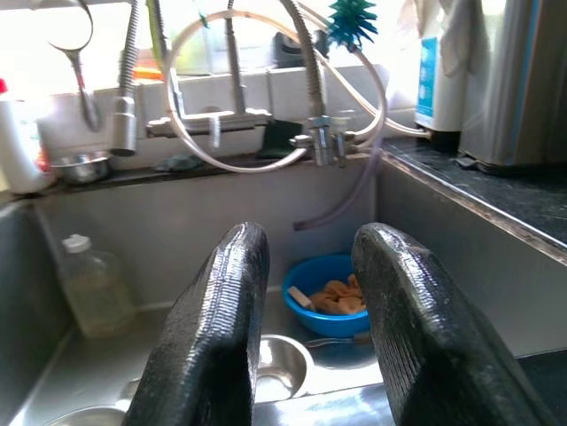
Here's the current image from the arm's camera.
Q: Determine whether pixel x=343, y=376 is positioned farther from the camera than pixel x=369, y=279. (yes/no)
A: Yes
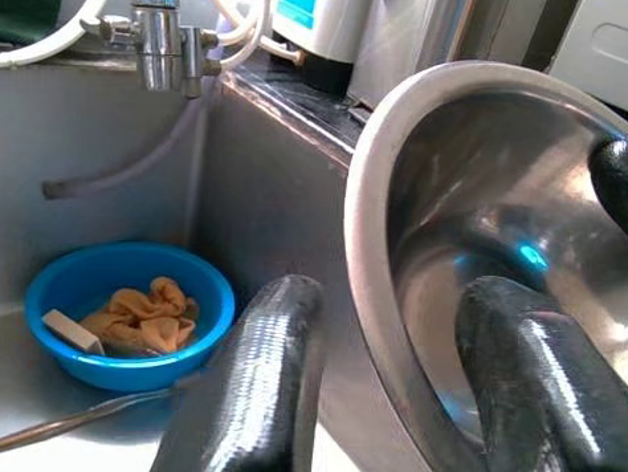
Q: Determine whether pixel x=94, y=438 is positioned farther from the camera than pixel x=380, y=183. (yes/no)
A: Yes
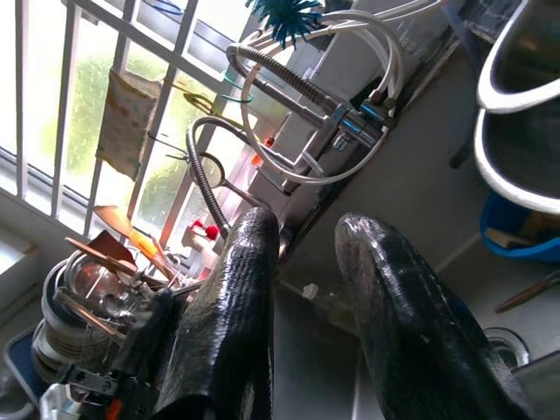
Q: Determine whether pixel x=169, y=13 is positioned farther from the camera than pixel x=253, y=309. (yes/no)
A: Yes
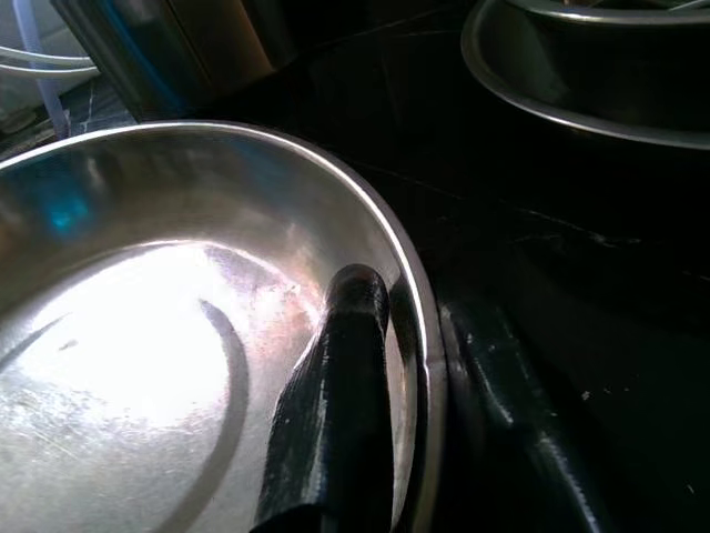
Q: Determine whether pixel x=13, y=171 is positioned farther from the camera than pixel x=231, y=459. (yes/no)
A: Yes
